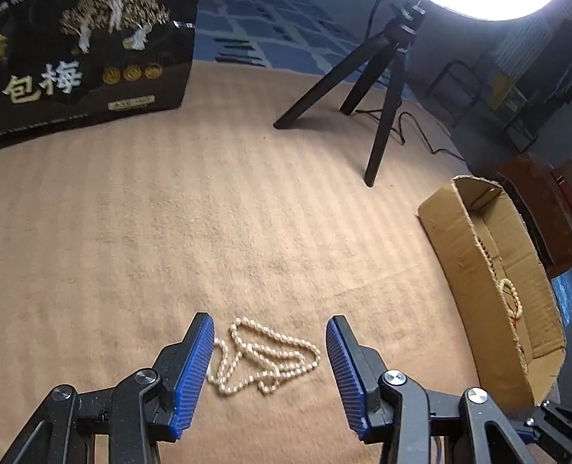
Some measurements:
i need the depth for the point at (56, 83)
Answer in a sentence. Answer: It's about 6.7 in away.
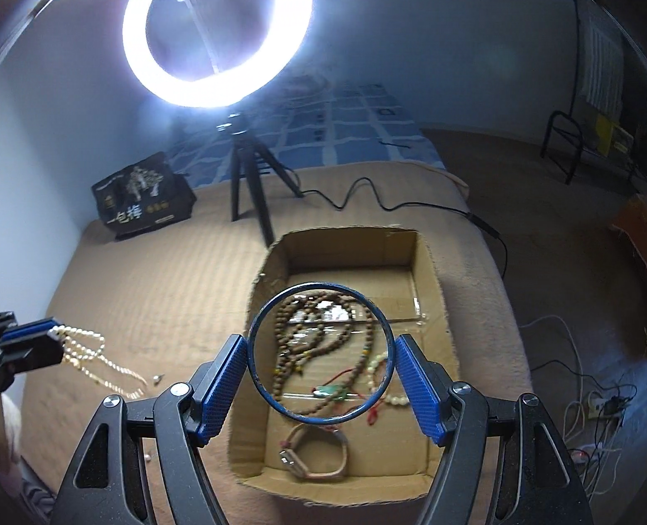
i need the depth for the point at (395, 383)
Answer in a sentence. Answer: It's about 8.8 in away.
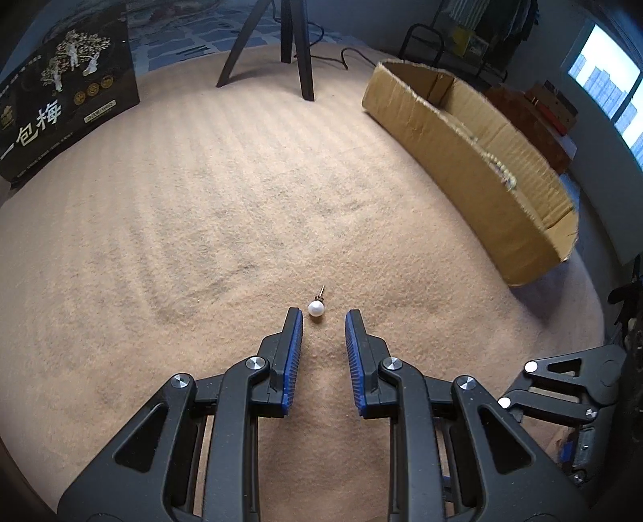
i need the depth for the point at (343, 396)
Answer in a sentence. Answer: It's about 4.7 in away.
